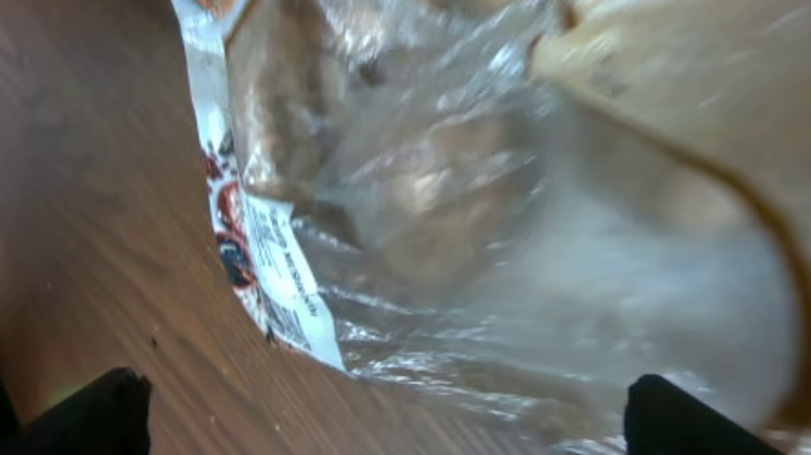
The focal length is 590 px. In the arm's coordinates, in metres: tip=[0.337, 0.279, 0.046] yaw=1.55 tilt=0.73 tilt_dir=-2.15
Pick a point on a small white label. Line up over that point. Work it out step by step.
Small white label: pixel (300, 317)
Spot straight below the gripper: (539, 324)
Offset right in the picture ≈ -0.046 m
Offset up in the picture ≈ 0.001 m
Picture right, in the arm's axes = (cos(yaw), sin(yaw)) = (cos(1.55), sin(1.55)) = (0.021, 1.000)
Picture up, in the arm's axes = (-sin(yaw), cos(yaw)) = (-1.000, 0.021)
Move = offset right · picture right + offset up · picture up = -0.046 · (0.021, 1.000) + 0.001 · (-1.000, 0.021) = (-0.002, -0.046) m
Goal = tip + move = (0.337, 0.279) + (-0.002, -0.046) = (0.335, 0.233) m
Length of the move = √((-0.002)² + (-0.046)²) = 0.046 m
Lined up before moving (within 0.02 m)? 0.046 ≥ 0.02, so no
